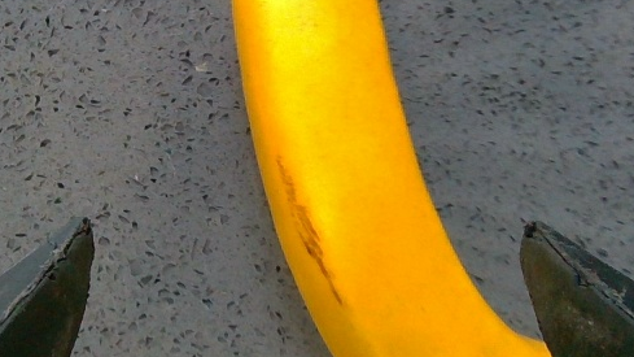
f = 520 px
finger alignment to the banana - right: 2.4 cm and down: 2.7 cm
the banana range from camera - 11.3 cm
